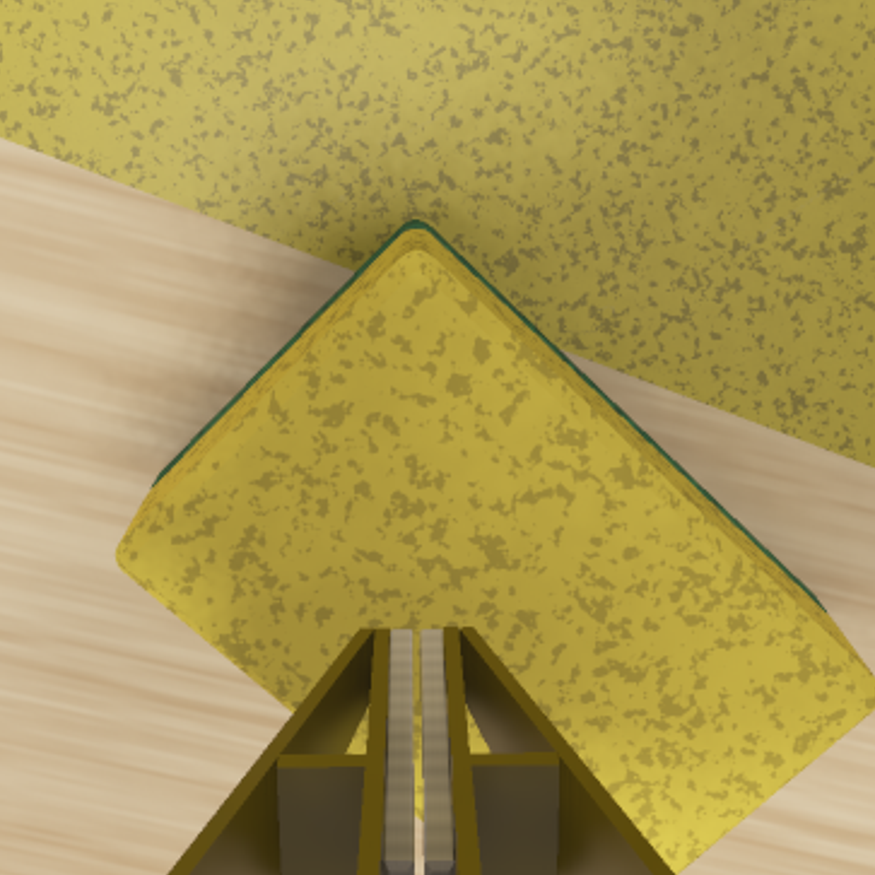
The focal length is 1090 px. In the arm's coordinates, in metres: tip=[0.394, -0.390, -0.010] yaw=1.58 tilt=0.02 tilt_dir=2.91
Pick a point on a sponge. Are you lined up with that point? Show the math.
Sponge: at (504, 538)
Spot straight below the gripper: (415, 560)
Offset right in the image ≈ 0.011 m
Offset up in the image ≈ 0.003 m
Image right, in the arm's axes = (cos(yaw), sin(yaw)) = (cos(1.58), sin(1.58)) = (-0.009, 1.000)
Image up, in the arm's axes = (-sin(yaw), cos(yaw)) = (-1.000, -0.009)
Move = offset right · image right + offset up · image up = 0.011 · (-0.009, 1.000) + 0.003 · (-1.000, -0.009) = (-0.003, 0.011) m
New position = tip + move = (0.394, -0.390) + (-0.003, 0.011) = (0.391, -0.379) m
Distance to move = √((-0.003)² + 0.011²) = 0.011 m
Lined up (within 0.02 m)? 0.011 < 0.02, so yes
